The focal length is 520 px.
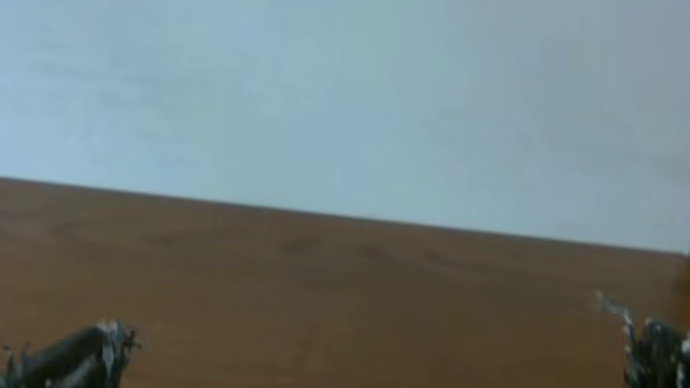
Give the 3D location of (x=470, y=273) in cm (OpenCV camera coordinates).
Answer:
(14.4, 9.0, 58.2)

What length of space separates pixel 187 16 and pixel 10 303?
0.328 metres

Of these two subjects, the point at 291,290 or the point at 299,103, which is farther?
the point at 299,103

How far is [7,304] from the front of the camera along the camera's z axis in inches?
16.95

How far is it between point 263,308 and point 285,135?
22.4cm

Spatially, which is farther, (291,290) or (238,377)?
(291,290)

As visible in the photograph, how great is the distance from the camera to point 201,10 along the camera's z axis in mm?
558

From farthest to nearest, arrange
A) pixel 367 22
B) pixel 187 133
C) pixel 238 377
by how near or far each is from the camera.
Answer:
1. pixel 187 133
2. pixel 367 22
3. pixel 238 377

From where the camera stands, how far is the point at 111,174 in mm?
628

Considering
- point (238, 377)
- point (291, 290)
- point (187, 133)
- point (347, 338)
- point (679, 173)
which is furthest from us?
point (679, 173)

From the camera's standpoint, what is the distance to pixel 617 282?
60.8 cm

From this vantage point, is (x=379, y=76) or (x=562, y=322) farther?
(x=379, y=76)

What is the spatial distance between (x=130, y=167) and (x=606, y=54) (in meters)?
0.582

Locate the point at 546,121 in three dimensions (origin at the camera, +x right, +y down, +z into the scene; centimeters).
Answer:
(24.8, -8.9, 62.1)

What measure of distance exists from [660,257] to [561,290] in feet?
0.732

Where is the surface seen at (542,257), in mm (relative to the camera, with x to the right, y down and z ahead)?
(249, 80, 639)

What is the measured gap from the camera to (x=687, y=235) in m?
0.693

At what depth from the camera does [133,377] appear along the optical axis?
0.379 m

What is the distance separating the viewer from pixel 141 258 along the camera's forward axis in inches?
20.29

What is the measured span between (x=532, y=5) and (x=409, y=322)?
1.229 feet

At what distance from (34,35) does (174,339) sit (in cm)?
37.9

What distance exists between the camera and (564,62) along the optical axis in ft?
1.949

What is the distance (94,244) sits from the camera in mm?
527
